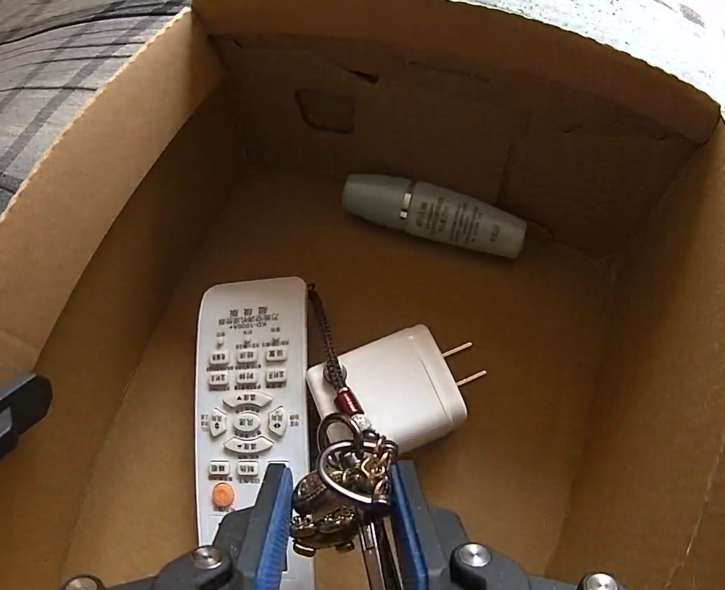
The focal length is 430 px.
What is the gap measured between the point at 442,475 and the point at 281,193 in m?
0.160

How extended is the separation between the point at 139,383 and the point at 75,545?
0.092m

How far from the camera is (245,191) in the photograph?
22.5 cm

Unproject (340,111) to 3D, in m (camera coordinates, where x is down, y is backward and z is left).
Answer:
(-0.086, -0.187, 0.009)

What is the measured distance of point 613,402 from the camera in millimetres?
149

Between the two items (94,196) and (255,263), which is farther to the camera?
(255,263)

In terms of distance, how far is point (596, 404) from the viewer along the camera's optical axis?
165mm

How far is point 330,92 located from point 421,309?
0.106 m

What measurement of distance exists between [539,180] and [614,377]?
9.1cm

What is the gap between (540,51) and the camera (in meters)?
0.124

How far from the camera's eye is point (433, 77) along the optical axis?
0.153 m

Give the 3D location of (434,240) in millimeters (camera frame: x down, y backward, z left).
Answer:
(-26, -201, -34)

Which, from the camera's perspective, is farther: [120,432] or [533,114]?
[120,432]

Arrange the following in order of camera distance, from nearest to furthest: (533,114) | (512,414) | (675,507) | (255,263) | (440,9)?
(675,507) → (440,9) → (533,114) → (512,414) → (255,263)

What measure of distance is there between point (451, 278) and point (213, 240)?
0.120 meters

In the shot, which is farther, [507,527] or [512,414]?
[512,414]

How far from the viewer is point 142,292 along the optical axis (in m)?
0.179

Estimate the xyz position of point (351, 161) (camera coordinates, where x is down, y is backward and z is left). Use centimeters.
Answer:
(-6.8, -21.0, 0.5)

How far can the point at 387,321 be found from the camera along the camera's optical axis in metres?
0.189

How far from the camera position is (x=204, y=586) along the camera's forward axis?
0.061 metres

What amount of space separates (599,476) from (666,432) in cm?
4.5

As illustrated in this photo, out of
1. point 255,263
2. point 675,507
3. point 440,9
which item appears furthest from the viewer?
point 255,263

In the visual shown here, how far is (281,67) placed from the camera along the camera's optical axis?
0.171 metres
